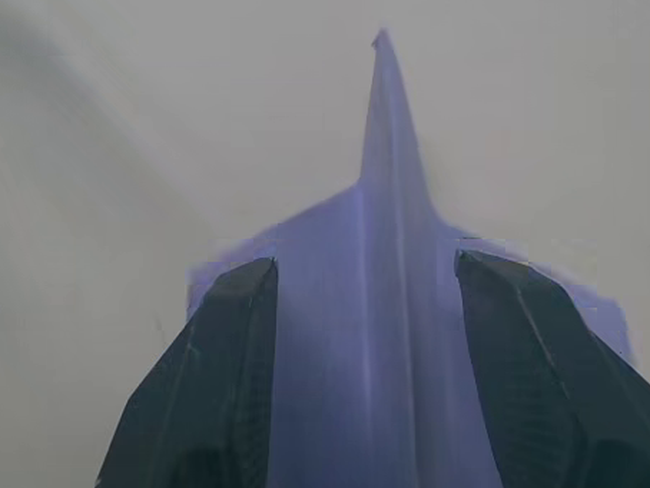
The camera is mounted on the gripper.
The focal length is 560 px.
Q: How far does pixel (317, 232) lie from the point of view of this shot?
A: Its depth is about 132 millimeters.
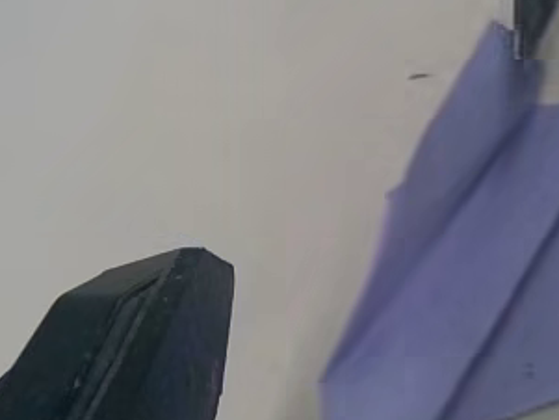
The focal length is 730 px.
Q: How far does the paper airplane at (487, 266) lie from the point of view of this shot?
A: Its depth is about 200 millimeters.
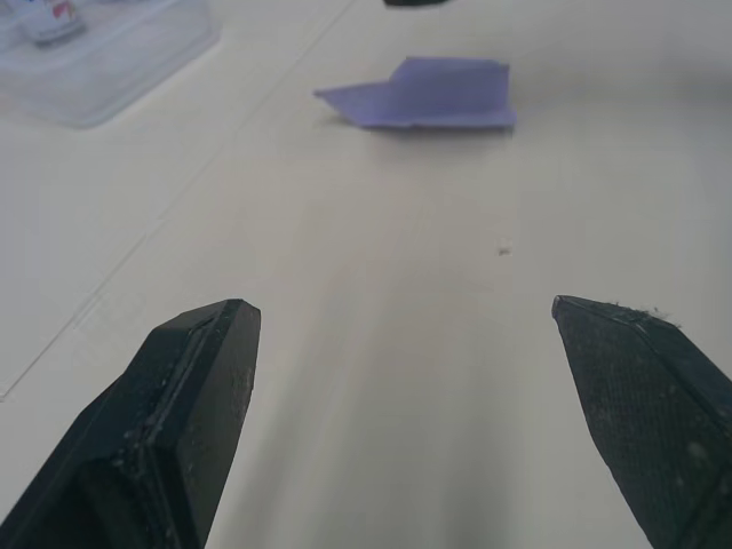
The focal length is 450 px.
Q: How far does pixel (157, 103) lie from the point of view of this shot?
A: Its depth is about 451 millimeters.
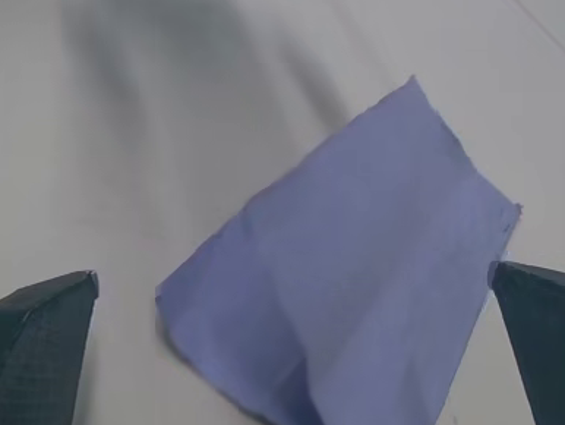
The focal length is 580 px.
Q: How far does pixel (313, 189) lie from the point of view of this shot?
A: Its depth is about 174 millimeters.
